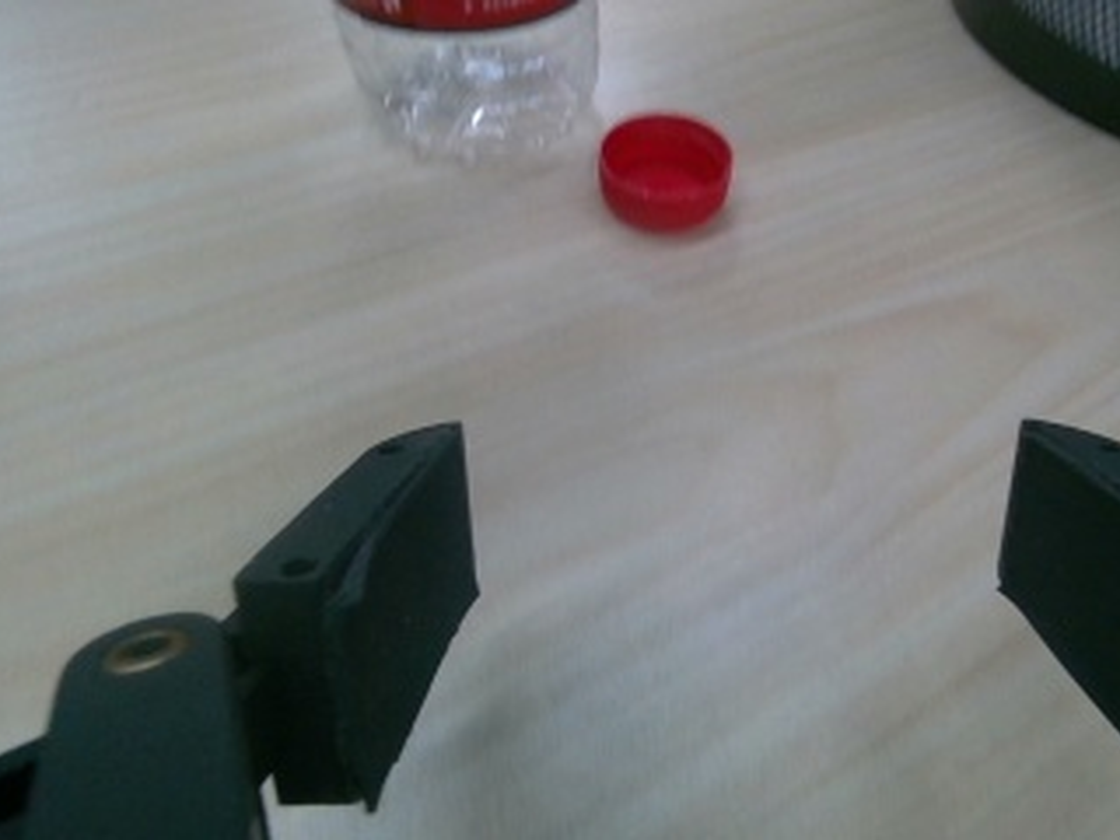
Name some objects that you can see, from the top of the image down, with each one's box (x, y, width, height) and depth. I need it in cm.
clear plastic bottle: [336, 0, 262, 161], 17.7 cm
red bottle cap: [598, 116, 134, 115], 19.4 cm

